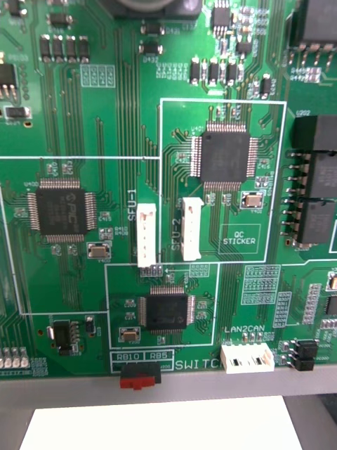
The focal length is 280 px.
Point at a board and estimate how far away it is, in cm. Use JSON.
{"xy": [105, 125], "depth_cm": 5.4}
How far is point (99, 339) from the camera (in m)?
0.07
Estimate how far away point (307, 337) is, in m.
0.07
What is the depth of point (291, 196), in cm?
6.1
